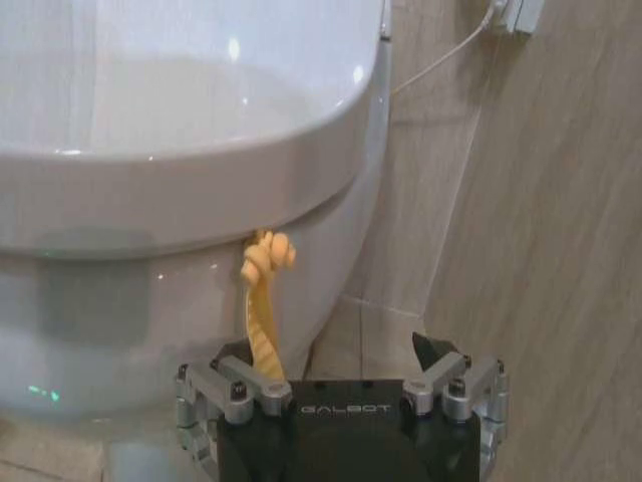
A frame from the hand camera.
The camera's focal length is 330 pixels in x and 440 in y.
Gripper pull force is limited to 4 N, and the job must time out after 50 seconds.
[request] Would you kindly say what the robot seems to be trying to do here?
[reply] It seems to be lifting or handling a toilet lid or seat by means of a strap attached to it.
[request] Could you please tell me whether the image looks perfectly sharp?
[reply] No, the image looks a little soft and grainy, although the main shapes are still clear.
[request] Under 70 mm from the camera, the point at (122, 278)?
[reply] no
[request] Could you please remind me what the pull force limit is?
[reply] It is 4 N.
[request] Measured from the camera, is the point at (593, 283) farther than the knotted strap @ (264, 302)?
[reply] yes
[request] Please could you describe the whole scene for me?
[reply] A black and grey gripper is in front of a glossy white toilet, close to a knotted yellow strap hanging from the toilet's rim. The wall to the right is covered in beige-brown panels or tiles, and a thin pale cable runs to a white fitting near the top. Part of a tiled floor is visible below.
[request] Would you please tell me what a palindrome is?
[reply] A palindrome is a word or phrase that reads the same forwards and backwards, such as "level".
